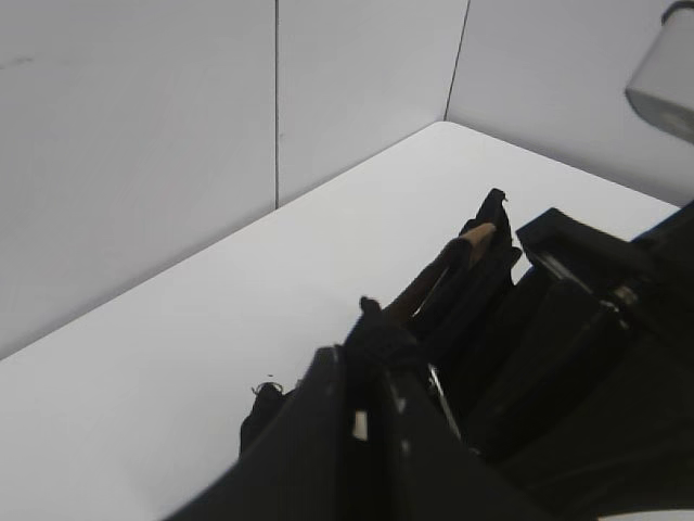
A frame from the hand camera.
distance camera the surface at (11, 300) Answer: 41.1 centimetres
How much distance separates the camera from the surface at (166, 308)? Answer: 47.1 centimetres
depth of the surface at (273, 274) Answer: 51.5 centimetres
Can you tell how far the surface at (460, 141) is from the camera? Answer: 75.5 centimetres
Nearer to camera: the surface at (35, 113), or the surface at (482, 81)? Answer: The surface at (35, 113)
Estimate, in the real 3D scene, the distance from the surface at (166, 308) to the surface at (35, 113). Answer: 18.9 centimetres
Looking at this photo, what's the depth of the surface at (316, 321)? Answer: 47.4 centimetres
